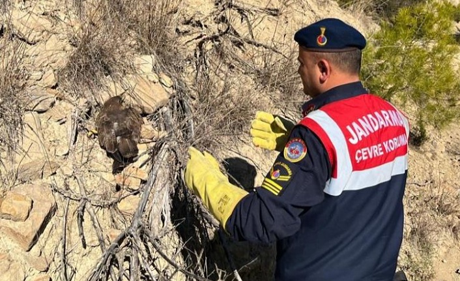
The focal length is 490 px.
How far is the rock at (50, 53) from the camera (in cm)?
302.5
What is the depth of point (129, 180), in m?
2.760
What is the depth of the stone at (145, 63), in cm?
321.3
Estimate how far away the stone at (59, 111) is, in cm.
280.6
